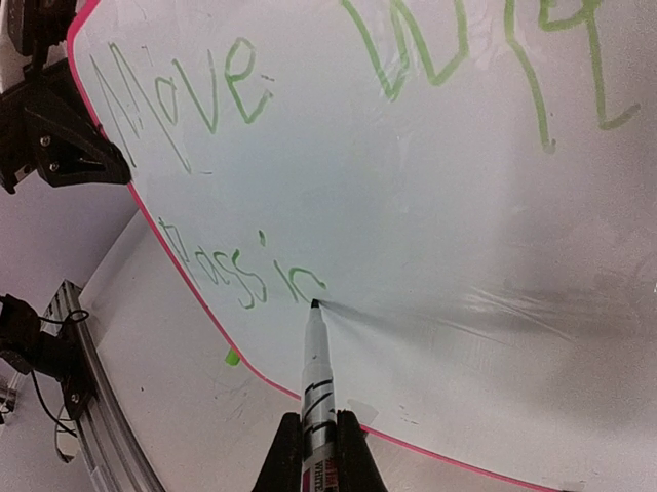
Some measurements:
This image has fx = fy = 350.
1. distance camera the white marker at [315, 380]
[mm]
Roughly 100 mm.
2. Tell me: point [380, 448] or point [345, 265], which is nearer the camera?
Point [380, 448].
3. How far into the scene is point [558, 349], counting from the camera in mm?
Roughly 83 mm.
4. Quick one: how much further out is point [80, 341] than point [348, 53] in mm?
Roughly 393 mm.
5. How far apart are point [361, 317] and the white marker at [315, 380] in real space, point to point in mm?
Roughly 36 mm.
